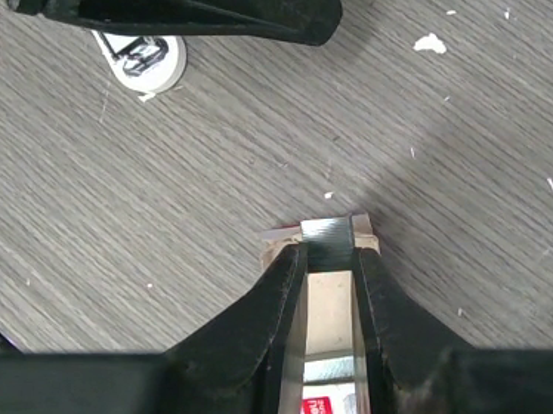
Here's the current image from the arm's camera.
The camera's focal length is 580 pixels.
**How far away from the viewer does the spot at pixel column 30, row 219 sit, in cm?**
24.2 centimetres

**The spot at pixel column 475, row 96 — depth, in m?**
0.190 metres

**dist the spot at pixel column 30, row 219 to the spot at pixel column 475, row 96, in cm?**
17.8 centimetres

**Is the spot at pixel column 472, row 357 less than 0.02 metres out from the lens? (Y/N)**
N

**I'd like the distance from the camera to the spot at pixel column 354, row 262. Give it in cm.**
13.2 centimetres

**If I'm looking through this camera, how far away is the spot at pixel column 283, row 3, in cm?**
14.8 centimetres

